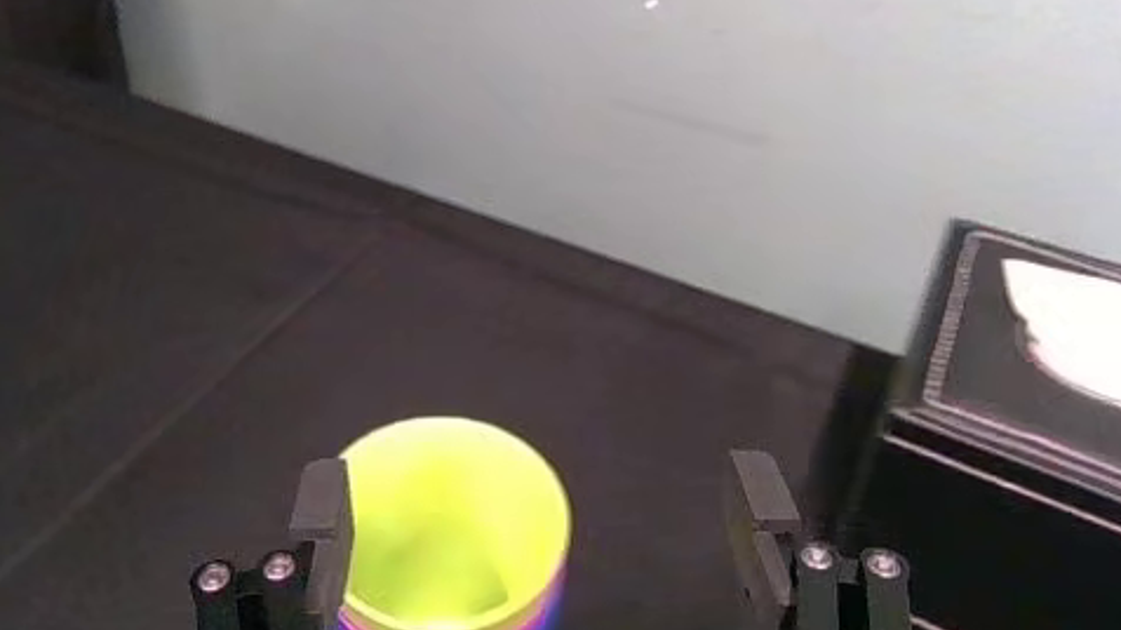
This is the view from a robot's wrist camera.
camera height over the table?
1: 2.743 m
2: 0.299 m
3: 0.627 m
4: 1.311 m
2: 0.299 m

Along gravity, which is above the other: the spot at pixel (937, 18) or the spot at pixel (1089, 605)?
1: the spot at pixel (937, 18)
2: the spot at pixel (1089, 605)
1: the spot at pixel (937, 18)

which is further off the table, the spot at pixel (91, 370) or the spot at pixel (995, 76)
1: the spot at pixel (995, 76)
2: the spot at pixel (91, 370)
1: the spot at pixel (995, 76)

